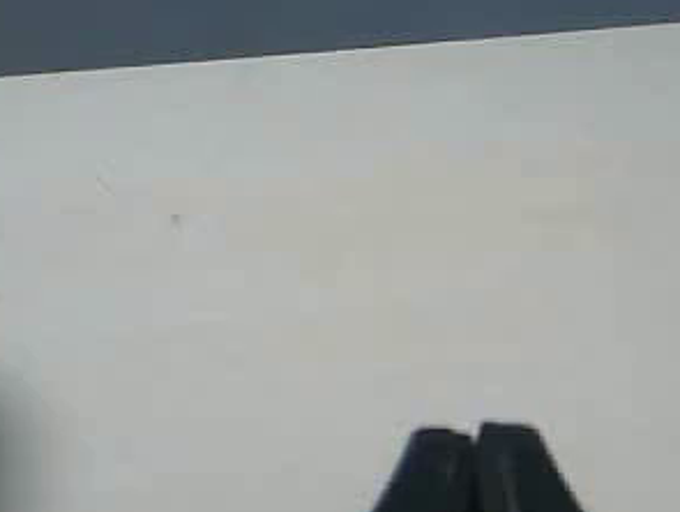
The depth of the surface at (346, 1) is 93.4 cm.
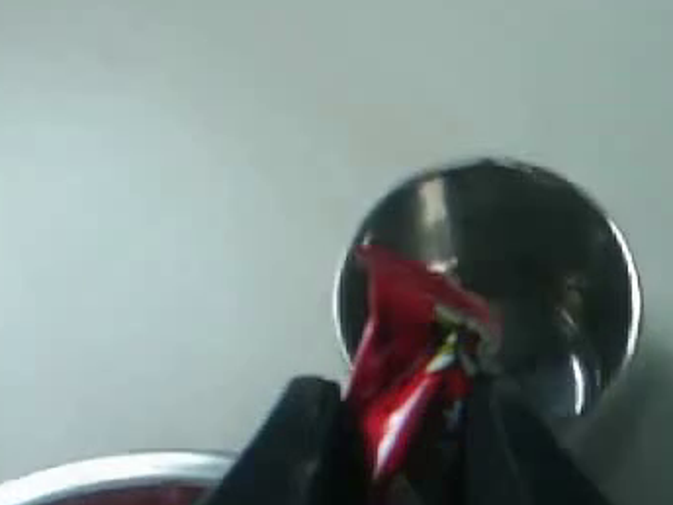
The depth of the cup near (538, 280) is 23.4 cm.
